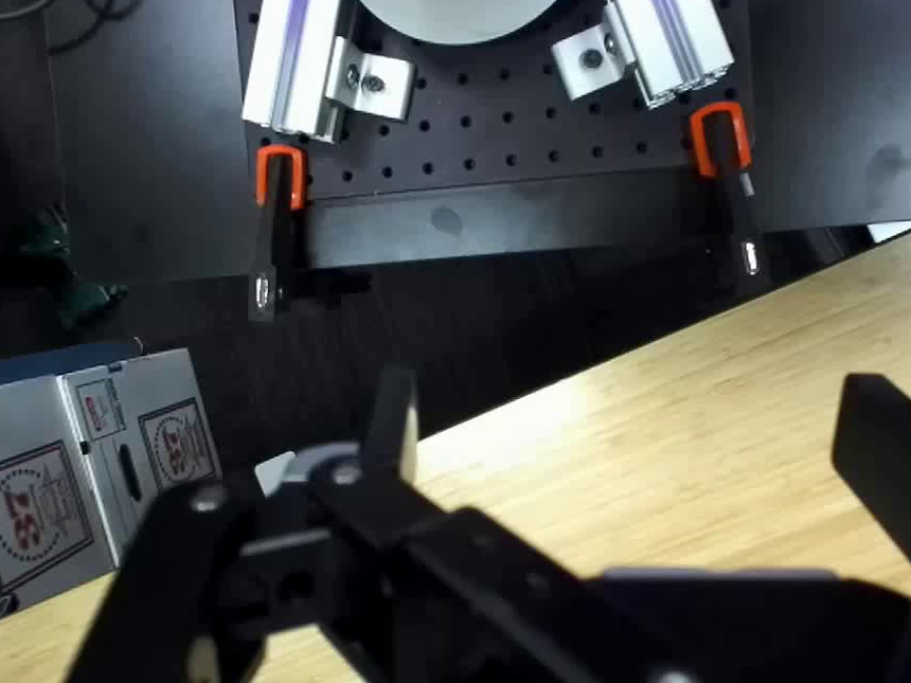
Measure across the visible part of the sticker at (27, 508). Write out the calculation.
Physical size ≈ 14.4 cm
Opposite edges: (11, 457), (48, 569)
Apparent size = √((48 − 11)² + (569 − 457)²) = 118 px
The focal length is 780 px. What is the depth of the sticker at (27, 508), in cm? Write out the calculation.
Distance = focal length × physical size ÷ apparent size = 780 × 14.4 ÷ 118 = 95.2 cm
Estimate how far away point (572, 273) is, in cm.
126.4
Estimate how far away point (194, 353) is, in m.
1.388
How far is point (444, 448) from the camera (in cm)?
56.1
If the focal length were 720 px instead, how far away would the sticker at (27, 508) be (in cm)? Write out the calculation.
Distance = focal length × physical size ÷ apparent size = 720 × 14.4 ÷ 118 = 87.9 cm
